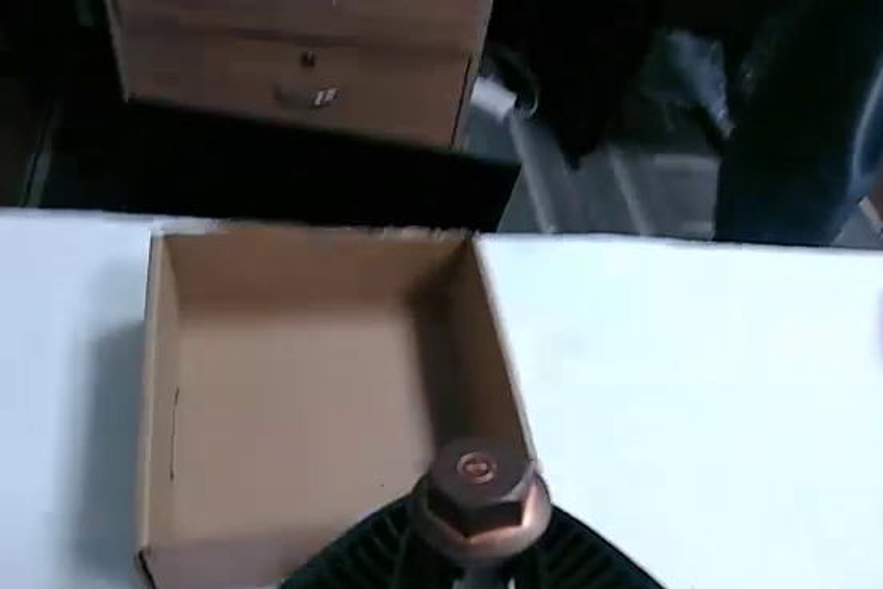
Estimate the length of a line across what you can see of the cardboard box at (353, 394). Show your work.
True span ≈ 16.0 cm
Endpoints: (141, 420), (510, 375)
Apparent span = √((510 − 141)² + (420 − 375)²) = 372 px
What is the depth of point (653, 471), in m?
0.397
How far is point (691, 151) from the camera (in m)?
2.167
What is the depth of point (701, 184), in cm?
207.1
